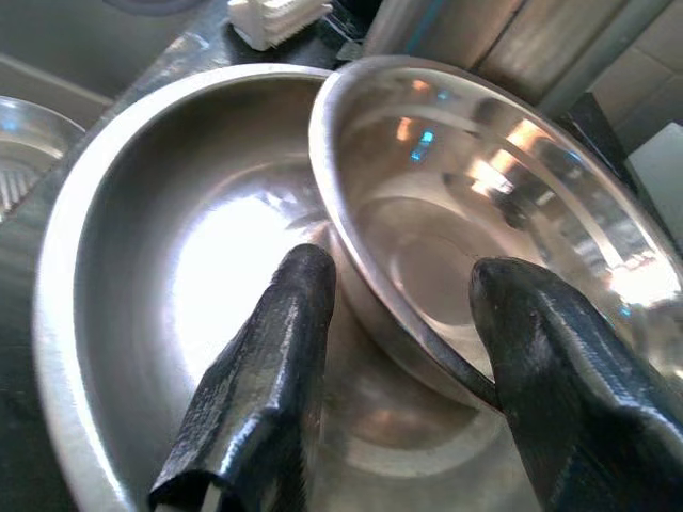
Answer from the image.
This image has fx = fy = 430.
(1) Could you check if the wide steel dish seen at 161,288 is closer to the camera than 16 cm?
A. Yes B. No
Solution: A. Yes
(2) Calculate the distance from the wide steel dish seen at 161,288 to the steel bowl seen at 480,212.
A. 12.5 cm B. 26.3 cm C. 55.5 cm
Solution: A. 12.5 cm
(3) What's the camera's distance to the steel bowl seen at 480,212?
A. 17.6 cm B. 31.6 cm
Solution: A. 17.6 cm
